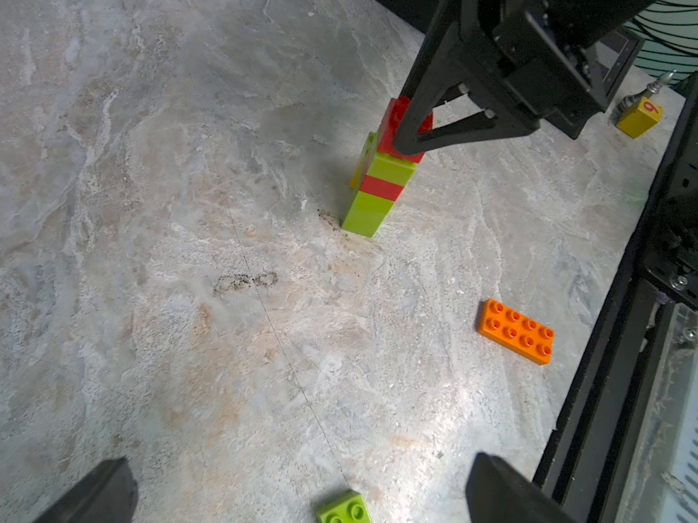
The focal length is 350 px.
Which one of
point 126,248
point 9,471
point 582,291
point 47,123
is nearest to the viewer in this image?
point 9,471

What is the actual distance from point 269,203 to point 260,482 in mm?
220

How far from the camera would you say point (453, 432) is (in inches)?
11.63

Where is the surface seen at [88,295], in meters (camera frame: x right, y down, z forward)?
(-0.209, 0.026, 0.256)

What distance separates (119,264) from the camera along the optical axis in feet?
0.891

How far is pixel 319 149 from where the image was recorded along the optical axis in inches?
14.75

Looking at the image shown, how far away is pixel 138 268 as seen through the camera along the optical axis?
27.5 cm

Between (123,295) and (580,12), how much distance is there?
0.326 m

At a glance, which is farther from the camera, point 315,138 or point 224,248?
point 315,138

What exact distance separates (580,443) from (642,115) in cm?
39.2

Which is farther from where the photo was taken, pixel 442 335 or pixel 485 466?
pixel 442 335

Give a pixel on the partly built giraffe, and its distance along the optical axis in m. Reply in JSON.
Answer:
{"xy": [374, 197], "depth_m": 0.301}

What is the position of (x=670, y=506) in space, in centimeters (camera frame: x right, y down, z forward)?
(25.2, 18.3, 31.6)

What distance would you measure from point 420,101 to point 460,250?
0.580 ft

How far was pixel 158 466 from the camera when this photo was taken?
22.7cm

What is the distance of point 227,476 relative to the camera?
0.238m

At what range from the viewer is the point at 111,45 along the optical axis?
0.359 m

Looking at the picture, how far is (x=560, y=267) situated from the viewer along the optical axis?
1.296 feet
